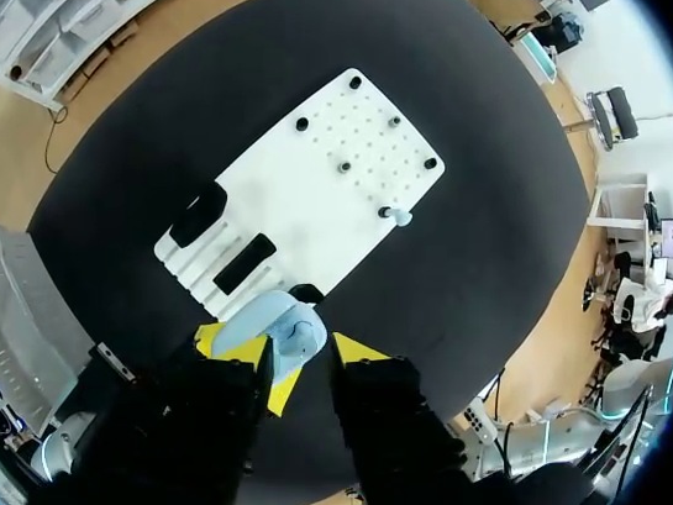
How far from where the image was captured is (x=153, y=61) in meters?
0.754

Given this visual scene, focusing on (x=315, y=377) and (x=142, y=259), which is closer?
(x=142, y=259)

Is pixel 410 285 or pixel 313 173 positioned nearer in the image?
pixel 313 173

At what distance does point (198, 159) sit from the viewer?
22.6 cm

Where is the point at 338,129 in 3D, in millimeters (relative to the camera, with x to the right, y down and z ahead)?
(5, -126, 246)

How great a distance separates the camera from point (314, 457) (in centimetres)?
29.4

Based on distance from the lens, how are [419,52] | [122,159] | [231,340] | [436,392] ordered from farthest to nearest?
[436,392] → [419,52] → [122,159] → [231,340]

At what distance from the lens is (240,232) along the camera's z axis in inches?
9.32

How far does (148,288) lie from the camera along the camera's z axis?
0.747 ft

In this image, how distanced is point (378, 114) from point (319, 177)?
0.326 feet

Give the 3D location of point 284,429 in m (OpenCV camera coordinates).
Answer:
(-0.060, 0.230, 0.278)

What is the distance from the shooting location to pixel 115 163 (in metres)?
0.202

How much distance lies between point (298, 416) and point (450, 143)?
0.386 m

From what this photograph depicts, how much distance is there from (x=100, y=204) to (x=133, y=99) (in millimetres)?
131

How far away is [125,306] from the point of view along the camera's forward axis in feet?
0.729

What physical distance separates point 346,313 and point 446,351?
0.526 ft

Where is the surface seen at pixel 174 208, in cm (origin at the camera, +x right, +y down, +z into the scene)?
(-16.3, -4.5, 22.6)

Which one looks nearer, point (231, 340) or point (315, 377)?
point (231, 340)

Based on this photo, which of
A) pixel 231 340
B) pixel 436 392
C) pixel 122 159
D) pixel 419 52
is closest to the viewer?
pixel 231 340

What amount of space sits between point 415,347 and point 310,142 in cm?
26.6

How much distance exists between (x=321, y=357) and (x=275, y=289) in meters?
0.095

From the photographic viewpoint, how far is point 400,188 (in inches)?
10.49

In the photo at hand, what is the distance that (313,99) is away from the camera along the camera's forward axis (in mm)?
237
